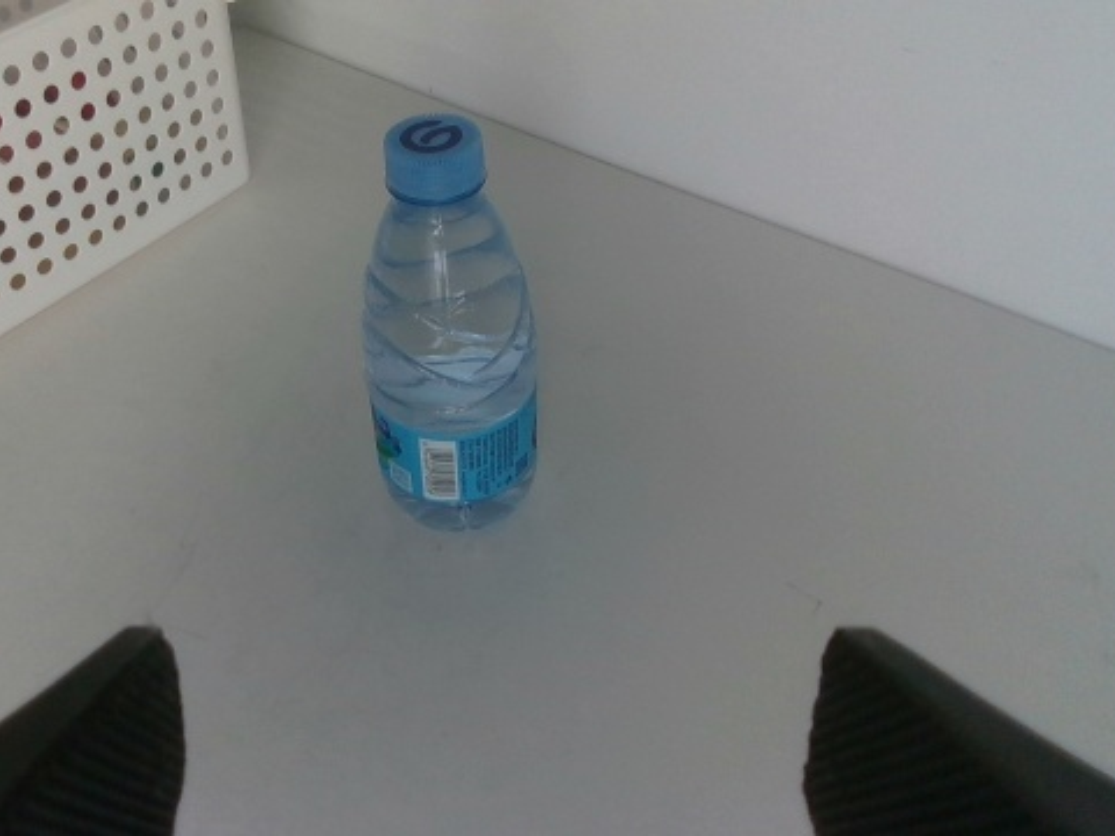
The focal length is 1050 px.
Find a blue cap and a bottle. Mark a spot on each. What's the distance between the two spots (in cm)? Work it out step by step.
Blue cap: at (430, 147), depth ~ 33.0 cm
Bottle: at (447, 321), depth ~ 35.5 cm
Offset across the image ~ 5.2 cm
Depth offset = 35.5 - 33.0 = 2.5 cm
Total distance = sqrt(offset across the image**2 + depth offset**2) = sqrt(5.2**2 + 2.5**2) = 5.8 cm
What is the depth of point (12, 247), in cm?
50.8
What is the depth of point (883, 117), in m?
0.480
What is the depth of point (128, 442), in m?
0.486
